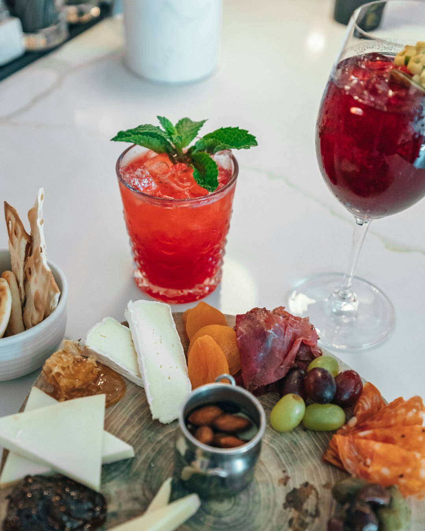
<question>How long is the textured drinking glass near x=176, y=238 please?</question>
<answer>11.2 centimeters or so.</answer>
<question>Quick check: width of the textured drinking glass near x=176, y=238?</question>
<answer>I'd say 7.1 centimeters.</answer>
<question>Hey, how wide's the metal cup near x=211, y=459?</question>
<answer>roughly 4.6 centimeters</answer>
